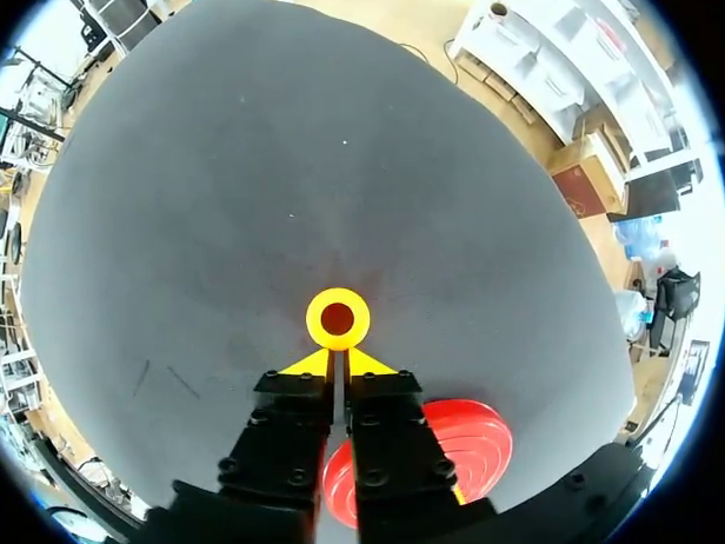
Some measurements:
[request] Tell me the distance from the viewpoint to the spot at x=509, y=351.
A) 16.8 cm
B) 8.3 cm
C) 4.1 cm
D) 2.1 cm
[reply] A) 16.8 cm
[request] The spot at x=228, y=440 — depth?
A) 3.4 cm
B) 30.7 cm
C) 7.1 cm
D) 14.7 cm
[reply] D) 14.7 cm
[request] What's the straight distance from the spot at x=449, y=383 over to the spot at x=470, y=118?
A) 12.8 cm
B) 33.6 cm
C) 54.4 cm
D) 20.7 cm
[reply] D) 20.7 cm
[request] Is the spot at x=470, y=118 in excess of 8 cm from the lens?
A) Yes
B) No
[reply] A) Yes
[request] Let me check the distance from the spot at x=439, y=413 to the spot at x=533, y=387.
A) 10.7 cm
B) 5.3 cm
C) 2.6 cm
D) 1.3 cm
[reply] A) 10.7 cm
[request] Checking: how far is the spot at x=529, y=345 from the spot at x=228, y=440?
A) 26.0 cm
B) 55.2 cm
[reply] A) 26.0 cm
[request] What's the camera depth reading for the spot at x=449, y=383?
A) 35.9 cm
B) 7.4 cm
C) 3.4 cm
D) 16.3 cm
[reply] D) 16.3 cm
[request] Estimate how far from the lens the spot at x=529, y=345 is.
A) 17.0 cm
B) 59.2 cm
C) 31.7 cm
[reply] A) 17.0 cm
